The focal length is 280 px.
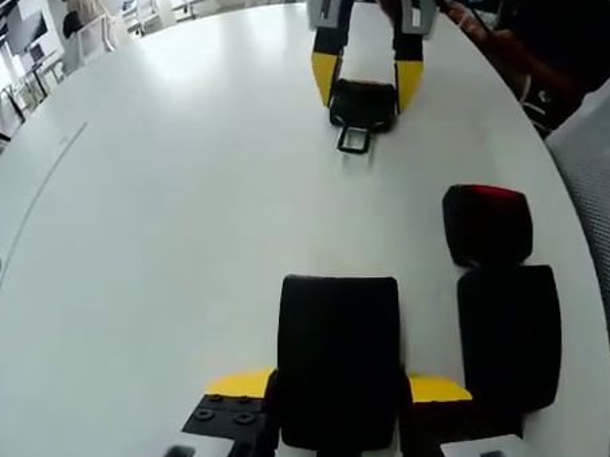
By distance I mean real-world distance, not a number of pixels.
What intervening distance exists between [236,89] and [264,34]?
0.19 meters

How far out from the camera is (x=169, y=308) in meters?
0.14

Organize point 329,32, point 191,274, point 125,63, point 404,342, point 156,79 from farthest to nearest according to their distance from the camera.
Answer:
point 125,63, point 156,79, point 329,32, point 191,274, point 404,342

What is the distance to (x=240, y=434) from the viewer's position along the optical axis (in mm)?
61

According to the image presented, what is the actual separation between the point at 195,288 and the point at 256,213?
0.190 feet

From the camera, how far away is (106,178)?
211 millimetres

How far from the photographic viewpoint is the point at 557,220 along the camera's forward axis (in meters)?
0.15

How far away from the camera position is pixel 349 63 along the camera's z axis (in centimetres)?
27.9

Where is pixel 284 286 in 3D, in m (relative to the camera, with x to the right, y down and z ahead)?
(-0.008, 0.023, 0.111)

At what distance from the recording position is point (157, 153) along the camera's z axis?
217 millimetres

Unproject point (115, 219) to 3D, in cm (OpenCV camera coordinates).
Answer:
(-14.6, -0.8, 18.3)

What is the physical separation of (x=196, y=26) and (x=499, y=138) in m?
0.62

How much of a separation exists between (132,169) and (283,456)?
0.775 feet

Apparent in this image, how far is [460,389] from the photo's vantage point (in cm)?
7.5

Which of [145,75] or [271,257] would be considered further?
[145,75]

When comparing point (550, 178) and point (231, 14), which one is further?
point (231, 14)

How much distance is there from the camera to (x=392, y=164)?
0.18 metres

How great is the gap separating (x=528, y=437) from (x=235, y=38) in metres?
0.56

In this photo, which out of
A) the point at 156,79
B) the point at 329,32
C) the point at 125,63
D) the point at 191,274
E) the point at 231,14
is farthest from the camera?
the point at 231,14

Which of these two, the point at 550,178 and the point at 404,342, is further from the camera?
the point at 550,178

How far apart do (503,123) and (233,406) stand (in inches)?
11.39

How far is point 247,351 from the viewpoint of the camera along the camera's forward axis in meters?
0.13

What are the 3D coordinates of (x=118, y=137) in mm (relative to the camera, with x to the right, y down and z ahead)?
(-202, -97, 247)
